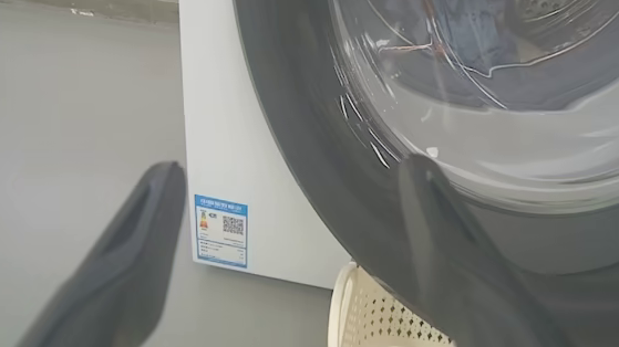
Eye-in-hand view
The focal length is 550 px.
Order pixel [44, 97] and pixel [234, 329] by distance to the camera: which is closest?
pixel [234, 329]
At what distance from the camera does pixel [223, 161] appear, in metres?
0.592 meters
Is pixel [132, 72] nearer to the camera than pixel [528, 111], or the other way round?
pixel [528, 111]
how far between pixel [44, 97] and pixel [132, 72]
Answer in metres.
0.171 meters
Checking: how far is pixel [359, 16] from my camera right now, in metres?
0.449 meters
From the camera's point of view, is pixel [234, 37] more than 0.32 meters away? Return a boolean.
true
